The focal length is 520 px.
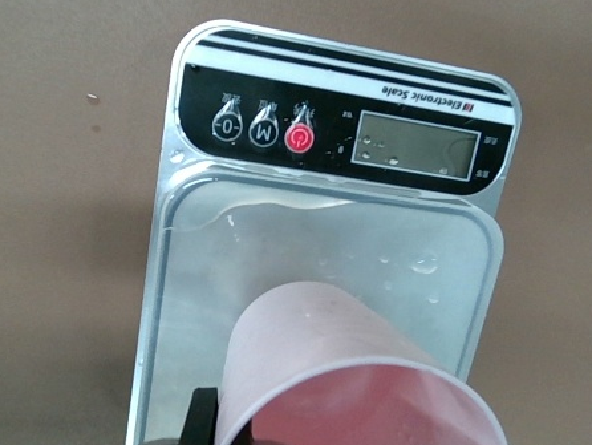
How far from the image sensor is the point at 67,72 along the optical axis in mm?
199

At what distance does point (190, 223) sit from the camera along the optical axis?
0.643 feet

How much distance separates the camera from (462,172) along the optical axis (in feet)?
0.74

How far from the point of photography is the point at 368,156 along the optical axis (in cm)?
21.4

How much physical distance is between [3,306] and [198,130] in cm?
11.9

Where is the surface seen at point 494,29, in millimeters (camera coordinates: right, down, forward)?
(87, -85, 233)

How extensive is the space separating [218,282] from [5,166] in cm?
10.1

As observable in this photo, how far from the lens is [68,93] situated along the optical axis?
201 millimetres

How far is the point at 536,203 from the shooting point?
26.1 cm

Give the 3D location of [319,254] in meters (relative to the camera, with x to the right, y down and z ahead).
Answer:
(0.009, 0.013, 0.207)

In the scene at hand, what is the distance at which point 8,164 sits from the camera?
203 millimetres

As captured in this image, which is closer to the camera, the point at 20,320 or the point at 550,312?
the point at 20,320

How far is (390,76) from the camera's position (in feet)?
0.68

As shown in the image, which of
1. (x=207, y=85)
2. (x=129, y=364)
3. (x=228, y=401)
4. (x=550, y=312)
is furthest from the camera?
(x=550, y=312)

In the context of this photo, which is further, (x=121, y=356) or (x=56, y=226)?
(x=121, y=356)

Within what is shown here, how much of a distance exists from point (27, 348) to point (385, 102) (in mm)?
191

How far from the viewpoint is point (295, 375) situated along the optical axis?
0.415 ft

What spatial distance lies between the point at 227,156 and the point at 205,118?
1.7 cm

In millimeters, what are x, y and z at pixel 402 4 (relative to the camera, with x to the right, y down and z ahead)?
(45, -92, 222)

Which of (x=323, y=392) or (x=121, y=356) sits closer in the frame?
(x=323, y=392)

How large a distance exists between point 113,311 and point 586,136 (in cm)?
23.8

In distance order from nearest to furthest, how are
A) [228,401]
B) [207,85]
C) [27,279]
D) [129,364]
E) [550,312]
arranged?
[228,401] → [207,85] → [27,279] → [129,364] → [550,312]

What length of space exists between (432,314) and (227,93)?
0.411ft
